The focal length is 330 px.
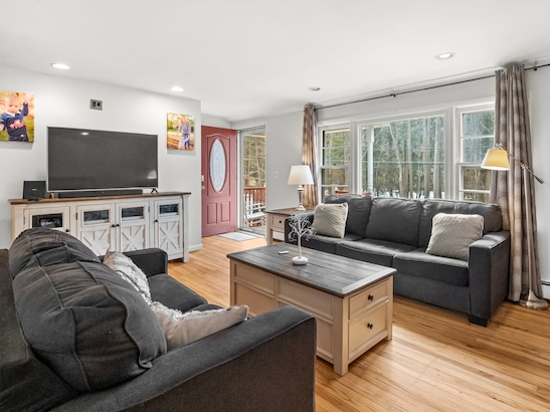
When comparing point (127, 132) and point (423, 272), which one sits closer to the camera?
point (423, 272)

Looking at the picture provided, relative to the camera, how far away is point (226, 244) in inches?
219

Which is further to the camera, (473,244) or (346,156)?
(346,156)

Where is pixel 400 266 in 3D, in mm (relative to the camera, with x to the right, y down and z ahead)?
(1180, 572, 3090)

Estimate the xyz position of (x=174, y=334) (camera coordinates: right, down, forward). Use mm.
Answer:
(-337, 430, 1090)

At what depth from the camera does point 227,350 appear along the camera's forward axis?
0.99m

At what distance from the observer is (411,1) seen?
2.16 metres

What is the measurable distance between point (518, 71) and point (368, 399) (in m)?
3.30

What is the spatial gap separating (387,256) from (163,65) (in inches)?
119

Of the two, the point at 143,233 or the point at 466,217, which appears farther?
the point at 143,233

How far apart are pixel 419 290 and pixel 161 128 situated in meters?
3.86

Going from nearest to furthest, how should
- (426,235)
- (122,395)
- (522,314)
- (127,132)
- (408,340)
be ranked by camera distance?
(122,395) → (408,340) → (522,314) → (426,235) → (127,132)

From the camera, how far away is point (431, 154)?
13.4 feet

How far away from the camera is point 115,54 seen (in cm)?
309

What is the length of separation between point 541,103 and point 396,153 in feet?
5.11

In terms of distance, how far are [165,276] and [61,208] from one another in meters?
1.95

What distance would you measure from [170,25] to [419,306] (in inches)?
126

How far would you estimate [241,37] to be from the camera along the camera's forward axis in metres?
2.71

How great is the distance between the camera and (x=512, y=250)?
3.18 m

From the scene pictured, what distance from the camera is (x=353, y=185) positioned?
4.85 meters

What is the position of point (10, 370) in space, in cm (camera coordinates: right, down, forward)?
(-58, 36, 70)

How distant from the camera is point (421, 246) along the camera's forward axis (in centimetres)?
353

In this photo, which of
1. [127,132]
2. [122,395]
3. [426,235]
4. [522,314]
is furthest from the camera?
[127,132]
